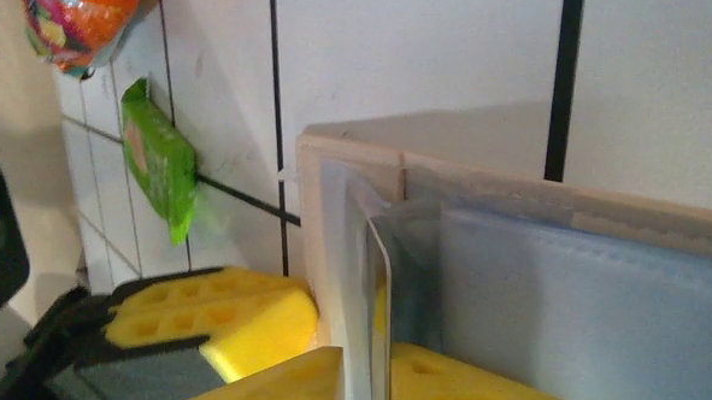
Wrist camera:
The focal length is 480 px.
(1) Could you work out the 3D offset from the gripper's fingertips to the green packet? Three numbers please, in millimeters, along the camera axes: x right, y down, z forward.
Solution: -91, -50, 127
